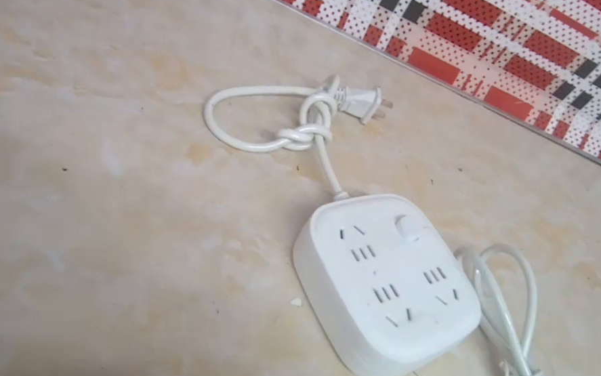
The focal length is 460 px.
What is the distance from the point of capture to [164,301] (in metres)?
0.227

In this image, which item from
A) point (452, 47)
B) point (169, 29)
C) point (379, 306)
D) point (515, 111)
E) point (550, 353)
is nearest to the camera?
point (379, 306)

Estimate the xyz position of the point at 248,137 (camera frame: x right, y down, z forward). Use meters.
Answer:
(-0.036, -0.032, 0.329)

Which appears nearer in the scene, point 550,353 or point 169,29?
point 550,353

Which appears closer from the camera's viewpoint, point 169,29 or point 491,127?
point 169,29

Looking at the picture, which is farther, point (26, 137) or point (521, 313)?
point (521, 313)

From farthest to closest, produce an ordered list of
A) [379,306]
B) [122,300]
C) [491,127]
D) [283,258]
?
1. [491,127]
2. [283,258]
3. [379,306]
4. [122,300]

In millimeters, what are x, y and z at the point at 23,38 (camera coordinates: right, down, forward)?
(-175, -87, 299)

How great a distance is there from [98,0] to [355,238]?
260 mm

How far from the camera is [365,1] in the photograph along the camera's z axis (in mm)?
532

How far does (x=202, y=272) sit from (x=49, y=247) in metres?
0.074

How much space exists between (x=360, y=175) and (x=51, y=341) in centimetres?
23.2

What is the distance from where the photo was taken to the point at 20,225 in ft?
0.728

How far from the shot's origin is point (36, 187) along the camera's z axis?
0.238 m

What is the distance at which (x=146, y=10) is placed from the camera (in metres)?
0.373

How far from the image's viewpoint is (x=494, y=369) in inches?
11.26

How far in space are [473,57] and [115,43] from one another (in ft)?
1.379

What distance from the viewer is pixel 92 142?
0.269 metres

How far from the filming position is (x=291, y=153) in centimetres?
33.7

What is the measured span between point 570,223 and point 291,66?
0.307 meters

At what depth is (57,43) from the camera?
12.17 inches

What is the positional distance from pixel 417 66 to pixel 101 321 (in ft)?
1.559

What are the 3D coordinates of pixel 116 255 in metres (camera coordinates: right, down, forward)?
(-0.092, 0.032, 0.232)
